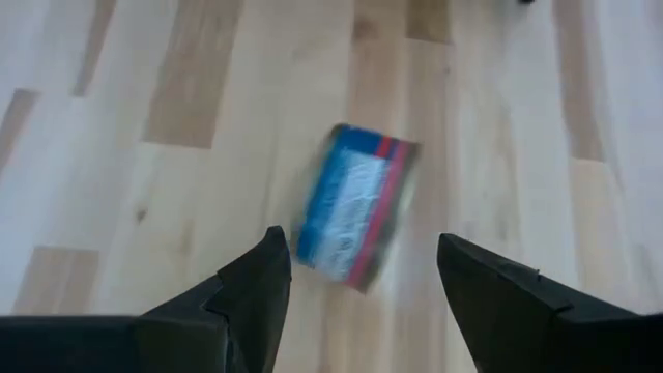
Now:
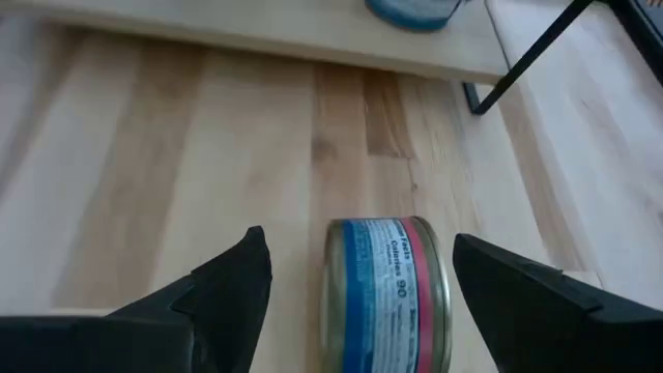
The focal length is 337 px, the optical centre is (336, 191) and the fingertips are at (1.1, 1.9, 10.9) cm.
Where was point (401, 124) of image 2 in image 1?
[444, 8]
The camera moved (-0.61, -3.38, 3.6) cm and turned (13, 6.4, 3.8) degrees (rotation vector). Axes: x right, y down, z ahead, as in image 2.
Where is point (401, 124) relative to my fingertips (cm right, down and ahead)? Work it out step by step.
Match in image 1: (444, 8)
Lens distortion: small
With the camera's turn undone = (444, 8) rotated by (-13, -6.4, -3.8) degrees = (388, 96)
Shift in y = 96 − 124 = -28 px
Pixels from centre = 96 − 191 = -95 px
Depth = (focal length × move down − pixels from centre × move ahead) ÷ shift = (337 × (-3.38) − (-95) × 3.6) ÷ (-28) = (-1139.06 − (-342)) ÷ (-28) = -797.06 ÷ (-28) = 28.5 cm
Right of the camera = (x − centre x) × depth ÷ focal length = (401 − 336) × 28.5 ÷ 337 = 5.5 cm
Down from the camera = (y − centre y) × depth ÷ focal length = (124 − 191) × 28.5 ÷ 337 = -5.7 cm
Offset = (right, down, depth) − fingertips = (5.5, -5.7, 28.5) − (1.1, 1.9, 10.9) = (4.4, -7.6, 17.6) cm
Is that point where the fingertips would close? no
